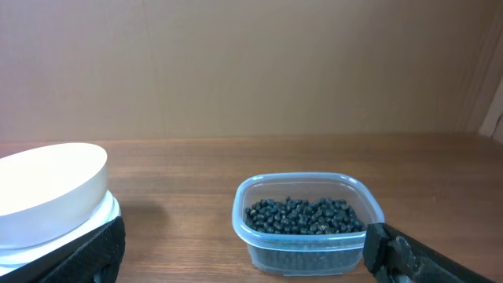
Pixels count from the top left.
<question>Which way should I jog the tool to line it up with the white bowl at x=53, y=175, left or right? Tell me briefly.</question>
<answer>The answer is left.</answer>
<question>Robot self-check: advance 200 mm in gripper direction; still short of the white bowl at x=53, y=175?</question>
<answer>Yes</answer>
